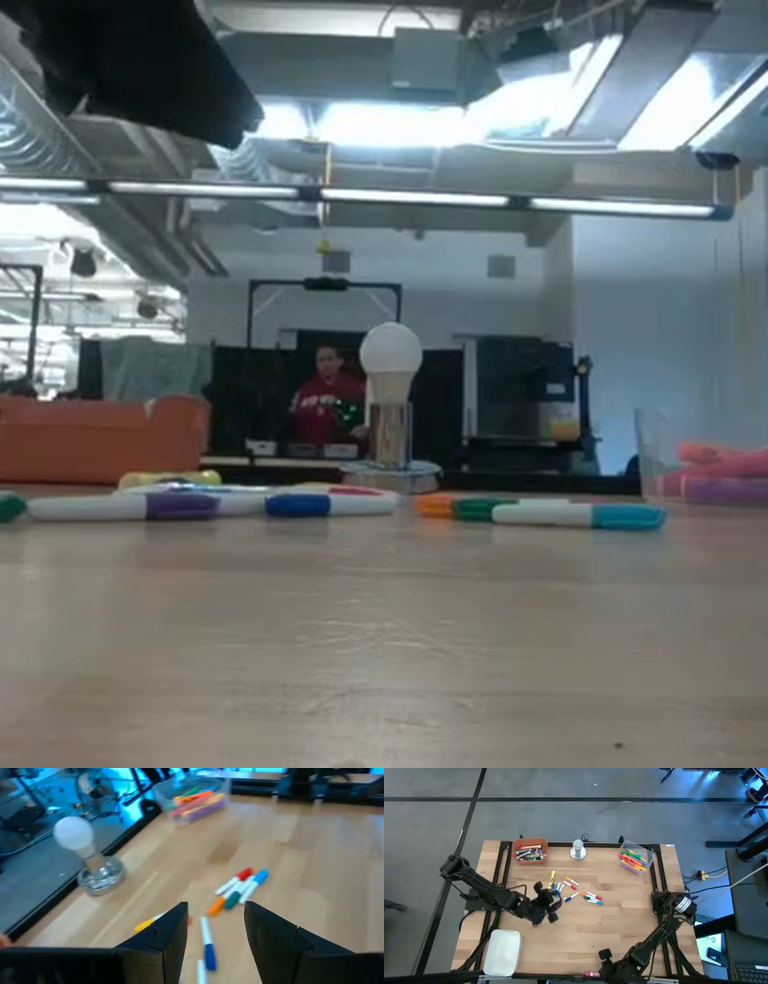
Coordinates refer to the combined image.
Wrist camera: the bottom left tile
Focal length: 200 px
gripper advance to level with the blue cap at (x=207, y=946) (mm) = 134
